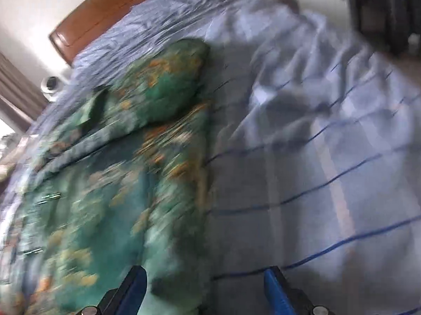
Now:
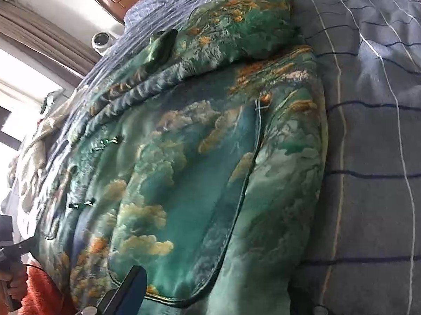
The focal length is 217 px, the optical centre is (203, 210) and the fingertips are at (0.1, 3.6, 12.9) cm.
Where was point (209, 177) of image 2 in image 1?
[117, 228]
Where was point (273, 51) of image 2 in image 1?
[174, 114]
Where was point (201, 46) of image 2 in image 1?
[122, 111]
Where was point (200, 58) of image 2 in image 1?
[120, 123]
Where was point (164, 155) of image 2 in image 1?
[89, 210]
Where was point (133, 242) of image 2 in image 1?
[69, 278]
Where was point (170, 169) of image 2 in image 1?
[93, 221]
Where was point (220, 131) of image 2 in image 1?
[124, 191]
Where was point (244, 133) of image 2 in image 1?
[139, 193]
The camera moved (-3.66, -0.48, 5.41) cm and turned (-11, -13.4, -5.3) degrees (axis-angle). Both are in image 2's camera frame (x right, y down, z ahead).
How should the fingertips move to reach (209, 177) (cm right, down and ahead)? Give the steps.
In image 1: (117, 228)
Lens distortion: too large to triangulate
Depth ≈ 13.1 cm
Right of the camera = (x − centre x) × depth / focal length = (209 − 203) × 13.1 / 217 = 0.4 cm
Down from the camera = (y − centre y) × depth / focal length = (177 − 210) × 13.1 / 217 = -2.0 cm
From the fingertips = (right, down, depth) − fingertips = (0.4, -2.0, 13.1) − (0.1, 3.6, 12.9) = (0.3, -5.6, 0.2) cm
Between the fingers? no
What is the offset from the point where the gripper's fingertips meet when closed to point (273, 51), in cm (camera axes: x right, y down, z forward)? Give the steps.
In image 1: (174, 114)
Lens distortion: too large to triangulate
Depth ≈ 16.9 cm
Right of the camera ≈ 7.2 cm
Down from the camera ≈ -16.4 cm
From the fingertips = (right, down, depth) − fingertips = (7.2, -16.4, 16.9) − (0.1, 3.6, 12.9) = (7.1, -20.0, 4.0) cm
Between the fingers? no
